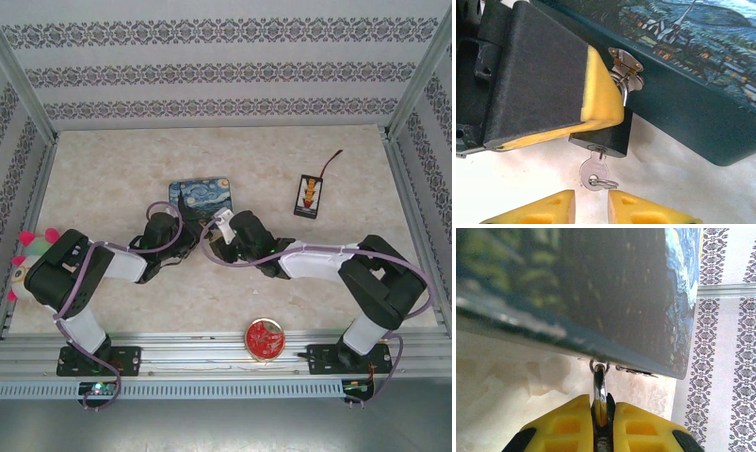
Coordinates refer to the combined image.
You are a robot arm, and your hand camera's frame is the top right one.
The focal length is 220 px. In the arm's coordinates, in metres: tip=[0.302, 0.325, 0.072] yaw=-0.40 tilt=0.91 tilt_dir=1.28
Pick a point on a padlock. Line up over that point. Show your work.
Padlock: at (600, 139)
Going straight down, the gripper lands at: (603, 210)
Gap right in the image ≈ 0.004 m
Gap up in the image ≈ 0.032 m
Image right, in the arm's axes = (cos(yaw), sin(yaw)) = (cos(-0.40), sin(-0.40)) = (0.921, -0.389)
Image up, in the arm's axes = (-sin(yaw), cos(yaw)) = (0.389, 0.921)
Move = gap right × image right + gap up × image up = 0.004 × (0.921, -0.389) + 0.032 × (0.389, 0.921) = (0.016, 0.028) m
Target = tip + move = (0.302, 0.325) + (0.016, 0.028) = (0.318, 0.353) m
Length of the move = √(0.016² + 0.028²) = 0.032 m
Lined up already (within 0.02 m)? 0.032 ≥ 0.02, so no
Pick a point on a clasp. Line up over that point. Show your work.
Clasp: at (625, 62)
Going straight down, the gripper lands at: (603, 210)
Gap right in the image ≈ 0.020 m
Gap up in the image ≈ 0.075 m
Image right, in the arm's axes = (cos(yaw), sin(yaw)) = (cos(-0.40), sin(-0.40)) = (0.921, -0.389)
Image up, in the arm's axes = (-sin(yaw), cos(yaw)) = (0.389, 0.921)
Move = gap right × image right + gap up × image up = 0.020 × (0.921, -0.389) + 0.075 × (0.389, 0.921) = (0.048, 0.061) m
Target = tip + move = (0.302, 0.325) + (0.048, 0.061) = (0.350, 0.386) m
Length of the move = √(0.048² + 0.061²) = 0.078 m
Lined up already (within 0.02 m)? 0.078 ≥ 0.02, so no
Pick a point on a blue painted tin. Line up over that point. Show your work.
Blue painted tin: at (702, 61)
Going straight down, the gripper lands at: (603, 210)
Gap right in the image ≈ 0.055 m
Gap up in the image ≈ 0.061 m
Image right, in the arm's axes = (cos(yaw), sin(yaw)) = (cos(-0.40), sin(-0.40)) = (0.921, -0.389)
Image up, in the arm's axes = (-sin(yaw), cos(yaw)) = (0.389, 0.921)
Move = gap right × image right + gap up × image up = 0.055 × (0.921, -0.389) + 0.061 × (0.389, 0.921) = (0.074, 0.035) m
Target = tip + move = (0.302, 0.325) + (0.074, 0.035) = (0.376, 0.360) m
Length of the move = √(0.074² + 0.035²) = 0.082 m
Lined up already (within 0.02 m)? 0.082 ≥ 0.02, so no
